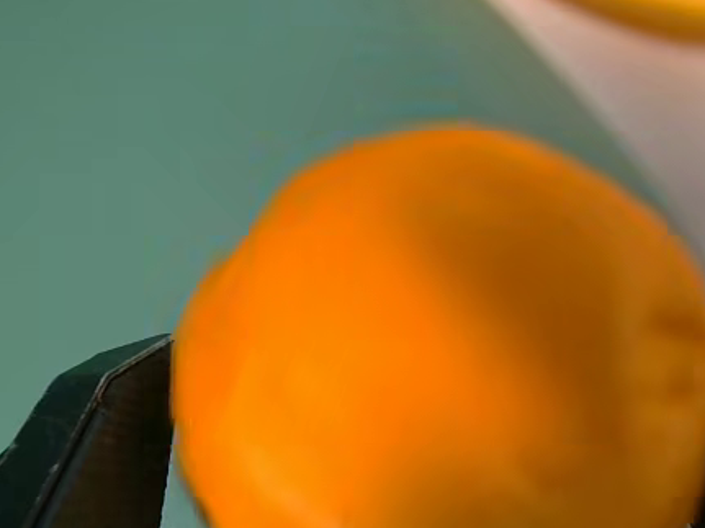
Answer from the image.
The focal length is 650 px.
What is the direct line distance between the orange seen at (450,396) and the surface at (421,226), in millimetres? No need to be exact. 18
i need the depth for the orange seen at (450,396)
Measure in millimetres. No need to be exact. 60
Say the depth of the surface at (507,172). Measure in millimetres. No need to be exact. 75
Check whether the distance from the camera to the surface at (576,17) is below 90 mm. no
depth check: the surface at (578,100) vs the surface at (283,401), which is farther surface at (578,100)
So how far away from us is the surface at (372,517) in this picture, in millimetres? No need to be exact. 59
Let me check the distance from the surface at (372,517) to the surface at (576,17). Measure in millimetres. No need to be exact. 140
